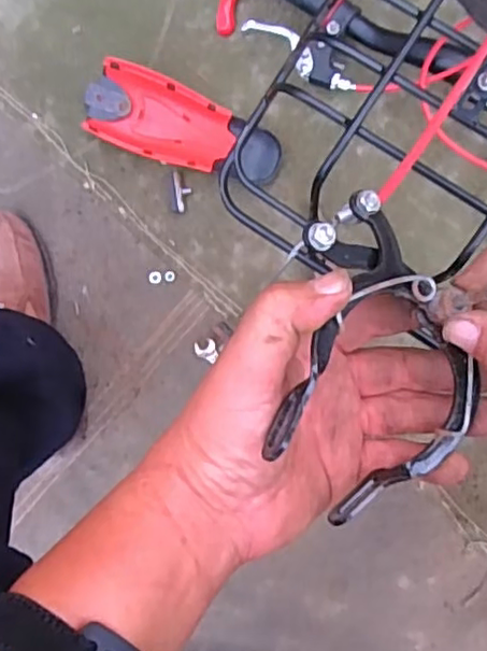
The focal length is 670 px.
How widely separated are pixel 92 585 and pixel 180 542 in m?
0.038

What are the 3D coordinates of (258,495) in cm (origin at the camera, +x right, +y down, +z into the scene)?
(0.6, 7.1, 28.4)

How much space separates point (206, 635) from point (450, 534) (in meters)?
0.260

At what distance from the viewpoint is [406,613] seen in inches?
26.19

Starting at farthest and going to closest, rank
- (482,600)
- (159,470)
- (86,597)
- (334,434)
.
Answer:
(482,600) > (334,434) > (159,470) > (86,597)

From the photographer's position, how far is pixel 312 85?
0.637 m

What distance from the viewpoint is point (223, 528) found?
28.1 centimetres

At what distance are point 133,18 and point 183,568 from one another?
59.4 cm

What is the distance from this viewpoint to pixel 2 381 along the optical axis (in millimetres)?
463

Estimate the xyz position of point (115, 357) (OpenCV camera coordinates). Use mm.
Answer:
(-134, 34, 698)

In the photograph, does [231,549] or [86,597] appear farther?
[231,549]

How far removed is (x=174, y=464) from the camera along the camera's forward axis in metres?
0.279

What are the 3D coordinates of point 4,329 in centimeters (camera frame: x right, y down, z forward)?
(-20.4, 0.4, 56.8)

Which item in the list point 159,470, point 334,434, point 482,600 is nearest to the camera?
point 159,470

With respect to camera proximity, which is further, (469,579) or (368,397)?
(469,579)

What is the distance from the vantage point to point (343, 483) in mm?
324

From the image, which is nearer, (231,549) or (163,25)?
(231,549)

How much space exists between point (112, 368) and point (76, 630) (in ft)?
1.523

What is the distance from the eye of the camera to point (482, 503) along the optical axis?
65.9 cm

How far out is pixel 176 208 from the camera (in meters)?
0.684

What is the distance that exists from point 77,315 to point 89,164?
159mm

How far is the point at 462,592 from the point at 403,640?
0.074 meters

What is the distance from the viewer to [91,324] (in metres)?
0.699
